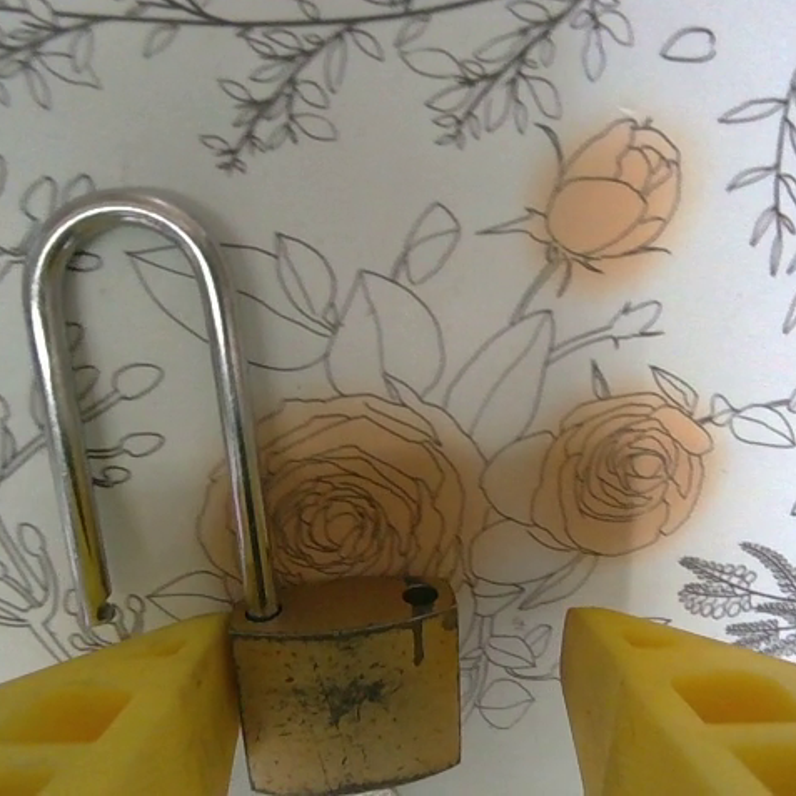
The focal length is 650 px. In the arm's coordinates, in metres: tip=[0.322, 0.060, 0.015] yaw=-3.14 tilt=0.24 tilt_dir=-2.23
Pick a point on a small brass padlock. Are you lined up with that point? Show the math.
Small brass padlock: pixel (347, 690)
Where the gripper would land: (405, 643)
Gap right in the image ≈ -0.009 m
Gap up in the image ≈ -0.001 m
Image right, in the arm's axes = (cos(yaw), sin(yaw)) = (cos(-3.14), sin(-3.14)) = (-1.000, -0.002)
Image up, in the arm's axes = (-sin(yaw), cos(yaw)) = (0.002, -1.000)
Move = gap right · image right + gap up · image up = -0.009 · (-1.000, -0.002) + (-0.001) · (0.002, -1.000) = (0.009, 0.001) m
Target = tip + move = (0.322, 0.060) + (0.009, 0.001) = (0.331, 0.061) m
Length of the move = √(0.009² + 0.001²) = 0.009 m
Lined up (within 0.02 m)? 0.009 < 0.02, so yes
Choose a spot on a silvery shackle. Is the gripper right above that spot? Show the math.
Silvery shackle: pixel (134, 221)
Where the gripper would land: (405, 643)
Gap right in the image ≈ -0.031 m
Gap up in the image ≈ 0.059 m
Image right, in the arm's axes = (cos(yaw), sin(yaw)) = (cos(-3.14), sin(-3.14)) = (-1.000, -0.002)
Image up, in the arm's axes = (-sin(yaw), cos(yaw)) = (0.002, -1.000)
Move = gap right · image right + gap up · image up = -0.031 · (-1.000, -0.002) + 0.059 · (0.002, -1.000) = (0.031, -0.059) m
Target = tip + move = (0.322, 0.060) + (0.031, -0.059) = (0.353, 0.001) m
Length of the move = √(0.031² + (-0.059)²) = 0.067 m
Lined up (within 0.02 m)? 0.067 ≥ 0.02, so no
